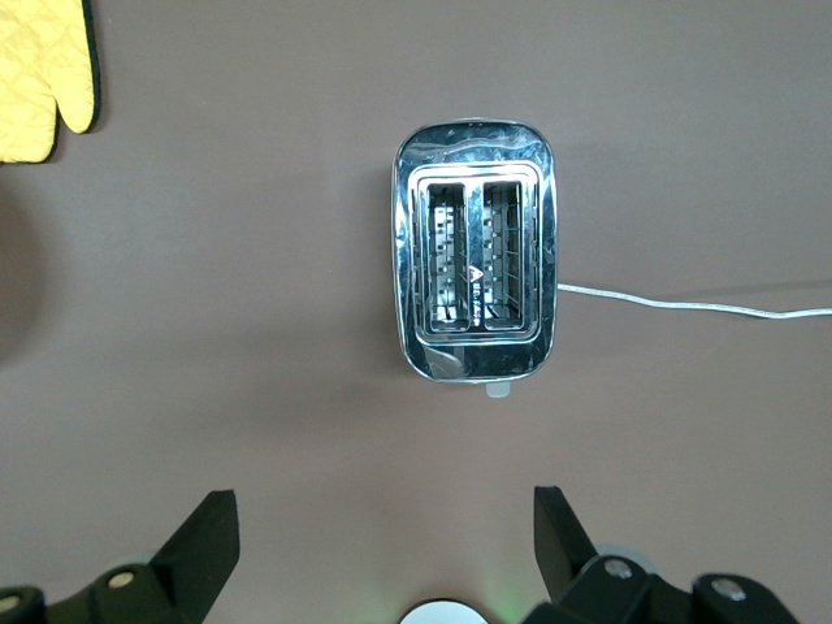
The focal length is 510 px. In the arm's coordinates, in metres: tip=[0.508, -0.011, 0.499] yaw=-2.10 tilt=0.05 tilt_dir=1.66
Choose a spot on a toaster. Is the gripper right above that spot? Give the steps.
Toaster: at (476, 271)
Going straight down, the gripper lands at: (419, 325)
Gap right in the image: about 0.055 m
Gap up in the image: about 0.052 m
Image right, in the arm's axes = (cos(yaw), sin(yaw)) = (cos(-2.10), sin(-2.10)) = (-0.505, -0.863)
Image up, in the arm's axes = (-sin(yaw), cos(yaw)) = (0.863, -0.505)
Move = gap right * image right + gap up * image up = 0.055 * (-0.505, -0.863) + 0.052 * (0.863, -0.505) = (0.017, -0.074) m
New position = tip + move = (0.508, -0.011) + (0.017, -0.074) = (0.525, -0.085) m
Length of the move = sqrt(0.017^2 + (-0.074)^2) = 0.076 m
Lined up (within 0.02 m)? 0.076 >= 0.02, so no
